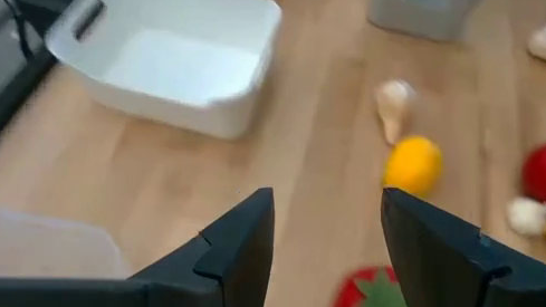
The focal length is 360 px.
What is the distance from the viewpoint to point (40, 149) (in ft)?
1.233

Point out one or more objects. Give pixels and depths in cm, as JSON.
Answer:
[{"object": "red tomato", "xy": [376, 306], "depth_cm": 25.0}]

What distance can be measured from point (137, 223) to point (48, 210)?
84 millimetres

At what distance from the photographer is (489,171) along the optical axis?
1.226ft

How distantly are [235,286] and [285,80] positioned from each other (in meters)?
0.377

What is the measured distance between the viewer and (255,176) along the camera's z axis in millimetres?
366

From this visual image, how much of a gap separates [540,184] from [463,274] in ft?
1.134

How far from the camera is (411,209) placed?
87 mm

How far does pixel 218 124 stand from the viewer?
36.1 cm

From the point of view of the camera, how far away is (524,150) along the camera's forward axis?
0.387m

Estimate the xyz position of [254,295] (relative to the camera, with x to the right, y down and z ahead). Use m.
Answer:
(-0.004, 0.032, 0.082)

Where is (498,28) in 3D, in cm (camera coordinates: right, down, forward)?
(31.7, -17.6, 48.3)

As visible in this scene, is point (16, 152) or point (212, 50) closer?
point (16, 152)

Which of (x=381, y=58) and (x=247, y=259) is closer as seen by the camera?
(x=247, y=259)

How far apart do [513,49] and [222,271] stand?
1.795ft

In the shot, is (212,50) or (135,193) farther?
(212,50)

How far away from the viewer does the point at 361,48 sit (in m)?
0.456

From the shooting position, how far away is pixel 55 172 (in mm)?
364
